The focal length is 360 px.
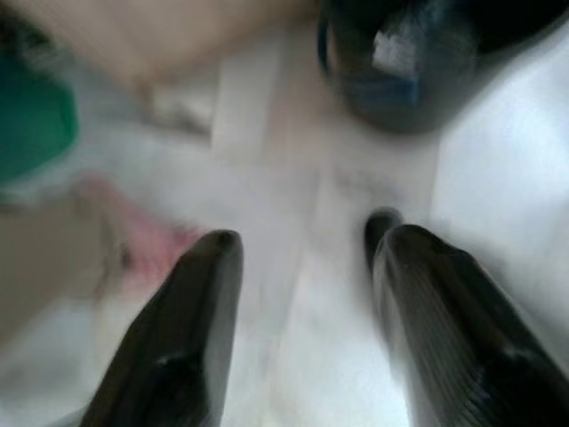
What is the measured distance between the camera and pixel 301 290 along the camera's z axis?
23.88 inches

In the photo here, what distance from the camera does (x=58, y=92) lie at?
85.0 cm

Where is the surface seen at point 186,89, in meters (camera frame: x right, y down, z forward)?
(-0.209, -0.254, 0.748)

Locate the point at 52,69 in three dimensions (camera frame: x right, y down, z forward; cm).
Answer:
(-55.9, -33.9, 85.7)

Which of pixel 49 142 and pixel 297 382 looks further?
pixel 49 142

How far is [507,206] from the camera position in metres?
0.568

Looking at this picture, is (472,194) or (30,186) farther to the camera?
(30,186)

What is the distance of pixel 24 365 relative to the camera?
0.827 metres

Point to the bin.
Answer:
[404, 61]

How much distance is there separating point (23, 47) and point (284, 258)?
80.5 cm

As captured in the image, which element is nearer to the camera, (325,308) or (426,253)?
(426,253)

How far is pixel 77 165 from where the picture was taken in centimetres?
83.4

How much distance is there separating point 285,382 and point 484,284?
1.979 ft

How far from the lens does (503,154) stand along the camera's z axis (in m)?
0.581

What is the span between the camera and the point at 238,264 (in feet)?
0.315

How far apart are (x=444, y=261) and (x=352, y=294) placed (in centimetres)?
53.9

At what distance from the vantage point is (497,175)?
57.7 centimetres

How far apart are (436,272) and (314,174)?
1.872 feet
